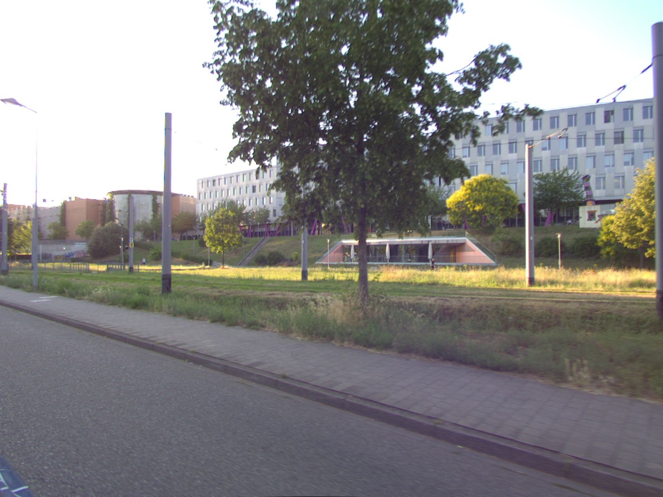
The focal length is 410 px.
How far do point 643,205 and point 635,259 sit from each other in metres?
20.2

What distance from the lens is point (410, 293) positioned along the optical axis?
1451 cm

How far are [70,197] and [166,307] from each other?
2620 centimetres

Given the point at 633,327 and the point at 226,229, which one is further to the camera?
the point at 226,229

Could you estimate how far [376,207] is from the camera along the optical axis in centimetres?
711

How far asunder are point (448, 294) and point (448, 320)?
4.21 m

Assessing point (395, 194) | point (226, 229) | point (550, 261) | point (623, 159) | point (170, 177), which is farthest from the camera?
point (623, 159)

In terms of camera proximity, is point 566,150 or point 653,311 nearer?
point 653,311

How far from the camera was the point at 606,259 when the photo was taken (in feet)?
158

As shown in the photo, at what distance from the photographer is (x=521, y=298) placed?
1231 centimetres

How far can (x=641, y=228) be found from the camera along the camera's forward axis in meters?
34.3

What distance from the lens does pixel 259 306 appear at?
396 inches

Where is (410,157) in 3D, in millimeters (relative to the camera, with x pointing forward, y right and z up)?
(6496, 1231, 1384)

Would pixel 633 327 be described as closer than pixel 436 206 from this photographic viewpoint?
No

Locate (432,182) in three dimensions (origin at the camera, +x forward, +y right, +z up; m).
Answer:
(6.88, 1.67, 1.07)

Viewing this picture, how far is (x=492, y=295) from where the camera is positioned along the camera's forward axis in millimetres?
13211

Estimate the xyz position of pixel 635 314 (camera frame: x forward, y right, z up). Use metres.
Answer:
(9.72, 6.90, -1.47)

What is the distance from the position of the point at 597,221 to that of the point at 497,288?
168ft

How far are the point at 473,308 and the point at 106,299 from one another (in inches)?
418

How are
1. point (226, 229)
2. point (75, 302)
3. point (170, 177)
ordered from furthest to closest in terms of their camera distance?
point (226, 229), point (170, 177), point (75, 302)

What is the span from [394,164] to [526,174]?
1464 cm

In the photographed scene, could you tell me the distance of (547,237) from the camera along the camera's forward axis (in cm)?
5405

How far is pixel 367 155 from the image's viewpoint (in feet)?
21.2
